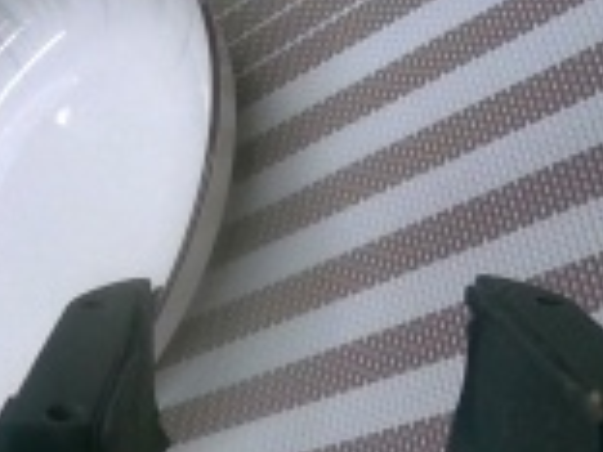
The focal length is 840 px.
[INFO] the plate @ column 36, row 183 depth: 29.7cm
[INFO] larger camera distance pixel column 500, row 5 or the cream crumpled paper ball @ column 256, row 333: not found
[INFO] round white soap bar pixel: no round white soap bar in this image
